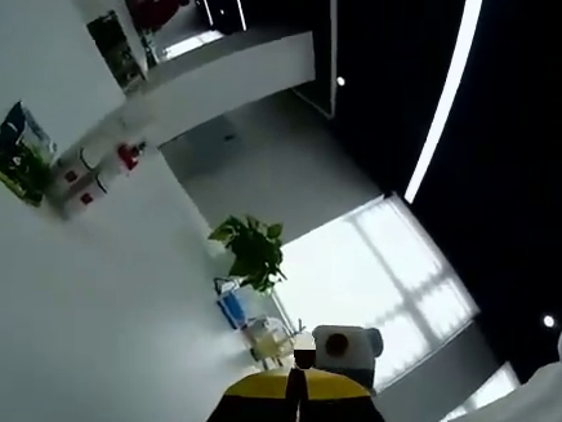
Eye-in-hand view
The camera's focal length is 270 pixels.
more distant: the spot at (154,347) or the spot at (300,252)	the spot at (300,252)
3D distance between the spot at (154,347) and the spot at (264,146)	3.142 meters
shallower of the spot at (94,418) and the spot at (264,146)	the spot at (94,418)
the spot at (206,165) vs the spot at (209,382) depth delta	2.782 meters
